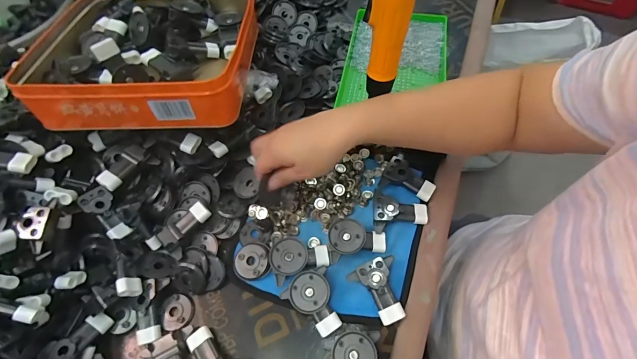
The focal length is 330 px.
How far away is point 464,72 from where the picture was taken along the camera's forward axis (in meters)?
0.54

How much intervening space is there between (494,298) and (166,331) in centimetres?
35.3

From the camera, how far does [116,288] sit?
35.0cm

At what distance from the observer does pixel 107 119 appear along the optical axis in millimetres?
369

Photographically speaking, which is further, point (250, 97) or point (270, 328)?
point (250, 97)

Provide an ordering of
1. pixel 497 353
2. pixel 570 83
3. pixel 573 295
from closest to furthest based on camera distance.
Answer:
pixel 573 295, pixel 570 83, pixel 497 353

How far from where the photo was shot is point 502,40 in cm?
76.6

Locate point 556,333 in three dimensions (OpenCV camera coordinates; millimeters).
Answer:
(183, 118, 253)

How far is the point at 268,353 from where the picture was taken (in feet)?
1.15

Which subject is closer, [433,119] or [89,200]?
[433,119]

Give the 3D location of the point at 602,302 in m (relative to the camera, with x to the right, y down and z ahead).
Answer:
(0.190, 0.082, 0.220)

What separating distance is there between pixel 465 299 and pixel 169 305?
338 millimetres

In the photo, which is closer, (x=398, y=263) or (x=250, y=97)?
(x=398, y=263)

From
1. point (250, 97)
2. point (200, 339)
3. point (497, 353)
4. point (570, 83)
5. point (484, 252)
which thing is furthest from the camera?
point (250, 97)

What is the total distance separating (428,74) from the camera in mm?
511

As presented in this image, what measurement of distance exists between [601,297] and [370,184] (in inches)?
10.19

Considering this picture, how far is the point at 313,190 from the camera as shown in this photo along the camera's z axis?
42.6 cm

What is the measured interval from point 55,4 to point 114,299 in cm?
66.5

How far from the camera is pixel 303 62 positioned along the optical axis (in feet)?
1.75

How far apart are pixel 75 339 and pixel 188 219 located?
16.1cm

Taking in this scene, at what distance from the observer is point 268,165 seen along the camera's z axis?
13.81 inches

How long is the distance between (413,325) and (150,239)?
12.53 inches

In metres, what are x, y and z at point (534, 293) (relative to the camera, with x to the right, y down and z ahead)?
(0.187, 0.098, 0.285)
